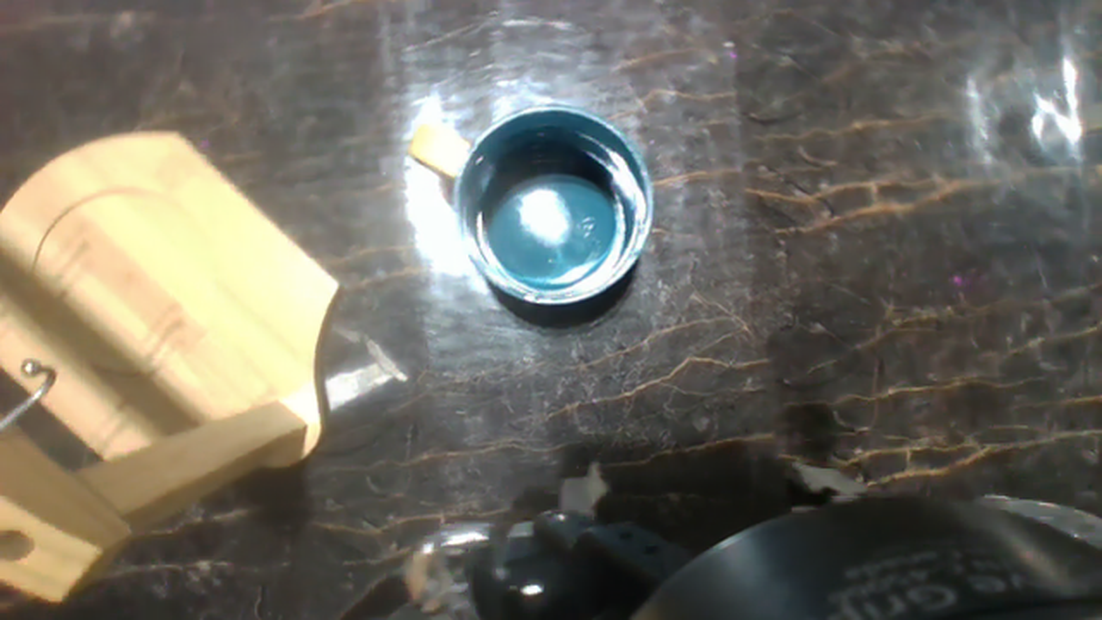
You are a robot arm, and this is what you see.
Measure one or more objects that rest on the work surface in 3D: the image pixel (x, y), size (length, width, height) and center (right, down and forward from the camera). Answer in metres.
- teal mug: [553, 204]; [0.096, 0.084, 0.094]; [-0.005, -0.045, 0.376] m

